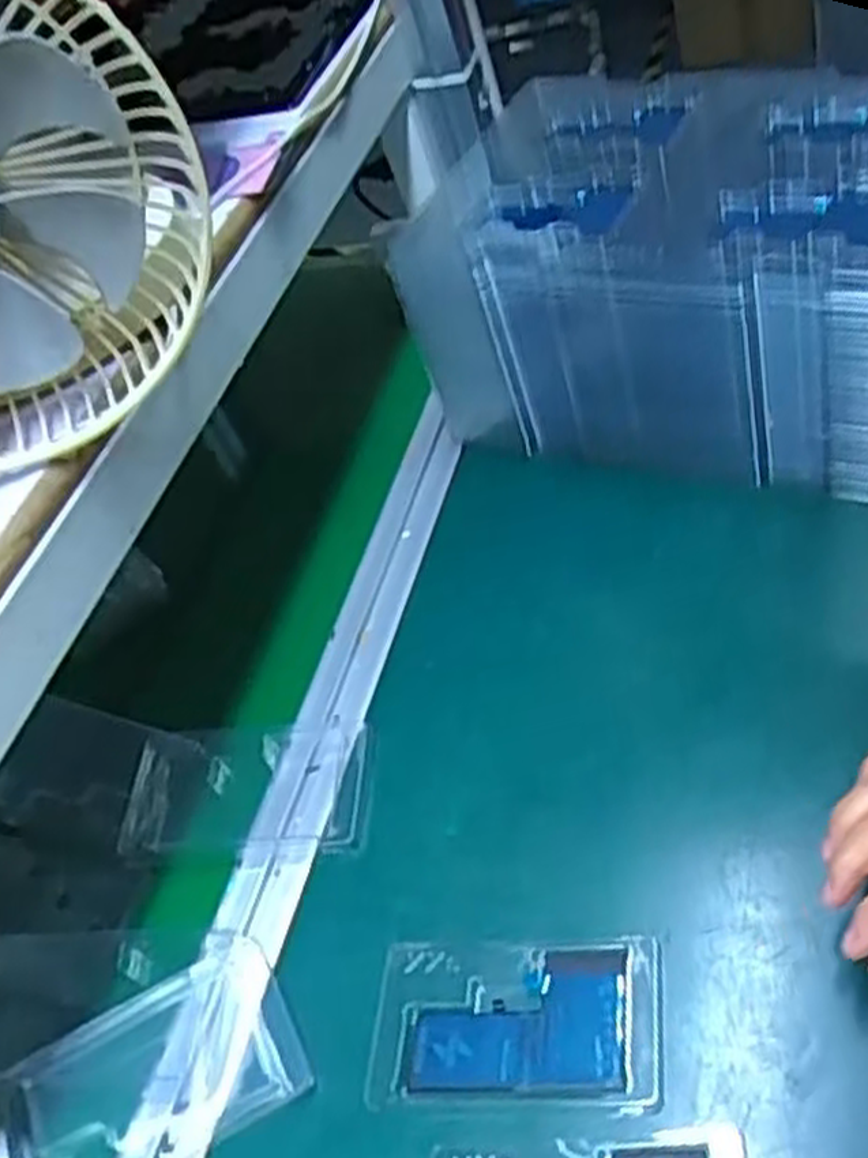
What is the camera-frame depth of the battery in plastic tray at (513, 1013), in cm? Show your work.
Edge pixels: (375, 1024), (662, 1024)
Physical size parallel to the image plane: about 12.7 cm
Size in pixels = 662 - 375 = 287 px
Focal length: about 1040 px
Distance from the camera = focal length * physical size / size in pixels = 1040 * 12.7 / 287 = 46.0 cm
